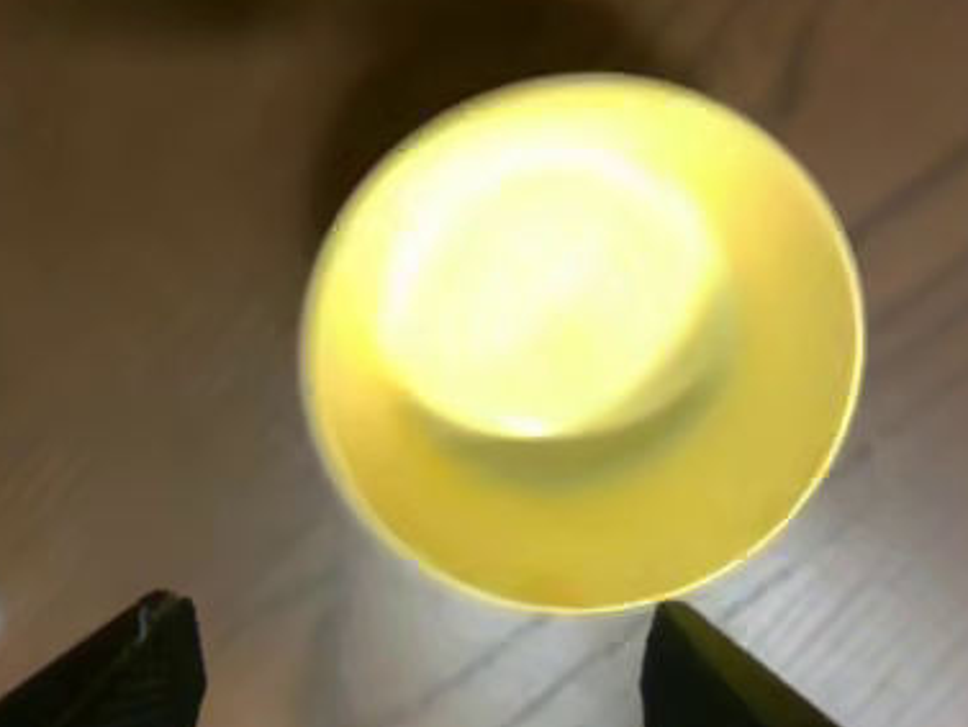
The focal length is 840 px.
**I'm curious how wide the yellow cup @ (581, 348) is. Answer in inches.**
The yellow cup @ (581, 348): about 4.8 in.

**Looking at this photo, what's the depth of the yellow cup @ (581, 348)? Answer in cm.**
Roughly 22.0 cm.

